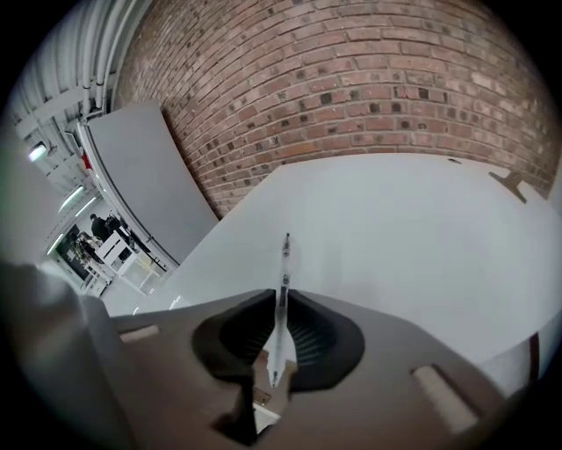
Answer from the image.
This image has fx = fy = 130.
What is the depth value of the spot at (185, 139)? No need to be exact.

About 75 cm

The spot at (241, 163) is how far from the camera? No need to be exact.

About 73 cm

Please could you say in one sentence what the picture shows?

The picture shows a fisheye view of a gripper in front of a white tabletop beside a brick wall, with an indoor workspace visible to the left.

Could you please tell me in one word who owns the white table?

Unknown

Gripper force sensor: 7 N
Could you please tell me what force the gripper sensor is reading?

The gripper force sensor reads 7 N.

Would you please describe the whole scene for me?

A dark two-fingered gripper is in the foreground, with a slender, pale object between its fingers, over a white tabletop set against a red brick wall. On the left, a grey panel stands beside an opening onto a bright room with ceiling lights, pipes and some white furniture. The view is a wide, curved fisheye image with dark corners.

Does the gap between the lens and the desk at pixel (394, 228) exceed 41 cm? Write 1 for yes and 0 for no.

0

